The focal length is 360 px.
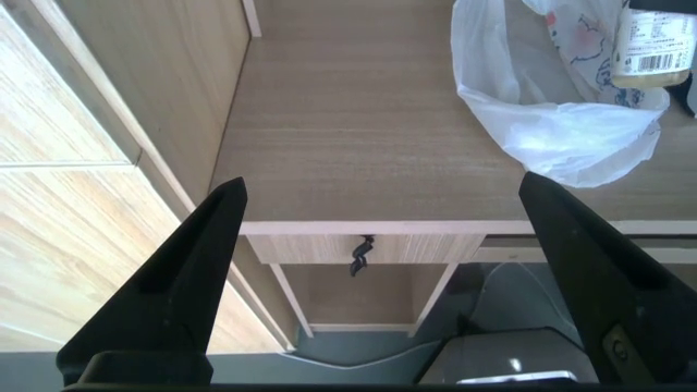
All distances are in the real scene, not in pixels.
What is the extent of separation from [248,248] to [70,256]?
20.8 centimetres

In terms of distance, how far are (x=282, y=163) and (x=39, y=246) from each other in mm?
274

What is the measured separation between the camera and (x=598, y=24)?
0.459 m

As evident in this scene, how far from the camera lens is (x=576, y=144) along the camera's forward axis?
0.358 m

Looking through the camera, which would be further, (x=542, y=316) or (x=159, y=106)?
(x=542, y=316)

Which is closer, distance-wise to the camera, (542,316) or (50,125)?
(50,125)

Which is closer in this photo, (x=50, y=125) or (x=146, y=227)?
(x=50, y=125)

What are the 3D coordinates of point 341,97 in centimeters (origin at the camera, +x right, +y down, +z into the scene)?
(-1.2, -14.3, 47.5)

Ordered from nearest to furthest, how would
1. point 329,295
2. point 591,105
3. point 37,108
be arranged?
point 37,108, point 591,105, point 329,295

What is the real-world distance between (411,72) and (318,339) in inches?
29.87

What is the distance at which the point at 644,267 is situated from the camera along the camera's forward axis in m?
0.084

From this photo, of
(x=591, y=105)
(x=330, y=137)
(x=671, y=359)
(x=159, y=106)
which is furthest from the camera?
(x=330, y=137)

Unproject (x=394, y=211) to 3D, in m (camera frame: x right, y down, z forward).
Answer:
(0.046, 0.007, 0.380)

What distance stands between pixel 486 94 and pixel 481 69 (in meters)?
0.052

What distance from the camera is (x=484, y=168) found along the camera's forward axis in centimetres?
41.3

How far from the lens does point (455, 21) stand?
0.479m

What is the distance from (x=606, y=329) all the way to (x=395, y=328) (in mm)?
898

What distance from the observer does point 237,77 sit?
1.626 ft

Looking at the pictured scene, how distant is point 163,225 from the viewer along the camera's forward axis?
35.3 centimetres

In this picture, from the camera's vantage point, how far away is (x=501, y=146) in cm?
39.3

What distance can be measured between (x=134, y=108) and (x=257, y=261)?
0.354 meters

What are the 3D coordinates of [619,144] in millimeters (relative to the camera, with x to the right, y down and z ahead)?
(268, -62, 360)

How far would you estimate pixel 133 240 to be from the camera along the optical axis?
1.232 feet
